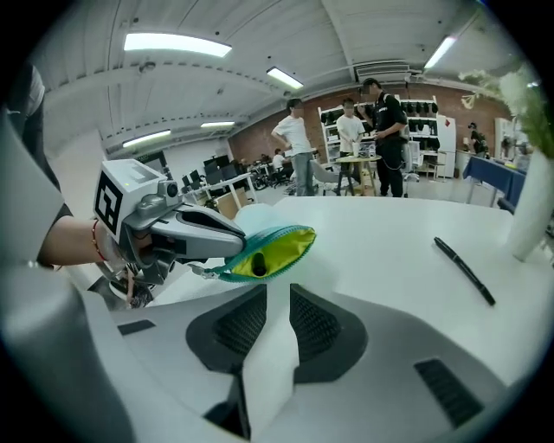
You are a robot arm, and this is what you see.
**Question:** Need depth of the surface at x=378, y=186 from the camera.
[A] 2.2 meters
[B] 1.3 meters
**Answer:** [A] 2.2 meters

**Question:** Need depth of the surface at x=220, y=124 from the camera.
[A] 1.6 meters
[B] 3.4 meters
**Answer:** [B] 3.4 meters

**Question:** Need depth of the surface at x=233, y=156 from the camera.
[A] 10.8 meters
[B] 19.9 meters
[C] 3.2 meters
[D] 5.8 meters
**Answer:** [D] 5.8 meters

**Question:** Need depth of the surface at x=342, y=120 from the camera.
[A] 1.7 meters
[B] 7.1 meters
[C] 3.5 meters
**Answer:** [A] 1.7 meters

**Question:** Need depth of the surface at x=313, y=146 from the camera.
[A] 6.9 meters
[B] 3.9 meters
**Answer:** [B] 3.9 meters

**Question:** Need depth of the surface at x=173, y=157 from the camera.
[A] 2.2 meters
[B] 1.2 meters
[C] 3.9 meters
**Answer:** [C] 3.9 meters

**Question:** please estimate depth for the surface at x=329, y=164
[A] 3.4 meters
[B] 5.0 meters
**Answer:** [A] 3.4 meters

